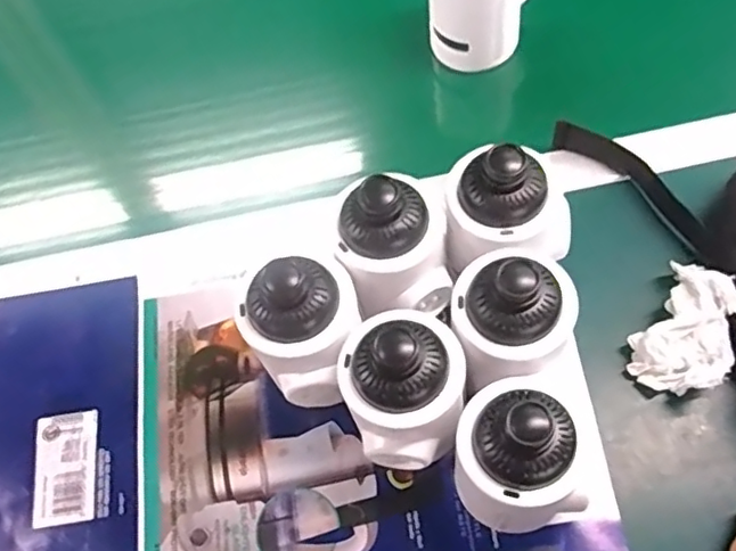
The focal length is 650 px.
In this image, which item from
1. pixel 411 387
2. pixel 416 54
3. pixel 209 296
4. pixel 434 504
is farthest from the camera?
pixel 416 54

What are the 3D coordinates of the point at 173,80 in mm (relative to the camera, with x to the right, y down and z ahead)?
(-198, -194, 743)

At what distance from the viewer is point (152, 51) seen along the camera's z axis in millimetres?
729

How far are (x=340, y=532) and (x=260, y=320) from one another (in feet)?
0.501

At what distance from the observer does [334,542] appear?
41.5cm

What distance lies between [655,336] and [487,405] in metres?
0.157

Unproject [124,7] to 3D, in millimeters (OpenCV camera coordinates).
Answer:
(-240, -259, 733)

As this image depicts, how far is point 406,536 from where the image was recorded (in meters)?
0.412

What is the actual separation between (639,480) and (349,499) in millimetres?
199

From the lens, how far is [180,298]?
0.534 m

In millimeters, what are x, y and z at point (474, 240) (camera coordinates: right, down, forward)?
(70, -19, 422)

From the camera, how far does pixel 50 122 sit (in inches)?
29.99

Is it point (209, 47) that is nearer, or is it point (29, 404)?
point (29, 404)

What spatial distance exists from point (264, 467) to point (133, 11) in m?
0.505

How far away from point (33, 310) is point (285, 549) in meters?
0.292

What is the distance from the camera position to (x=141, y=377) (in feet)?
1.648

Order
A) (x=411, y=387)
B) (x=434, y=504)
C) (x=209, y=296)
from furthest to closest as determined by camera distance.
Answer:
(x=209, y=296) > (x=434, y=504) > (x=411, y=387)

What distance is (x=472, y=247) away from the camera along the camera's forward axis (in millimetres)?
423

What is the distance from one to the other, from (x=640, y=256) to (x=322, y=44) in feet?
1.319

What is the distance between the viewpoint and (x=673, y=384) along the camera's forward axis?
1.411 ft

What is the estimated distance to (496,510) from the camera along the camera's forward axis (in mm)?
403

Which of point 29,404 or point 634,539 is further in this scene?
point 29,404

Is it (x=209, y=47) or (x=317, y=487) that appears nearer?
(x=317, y=487)
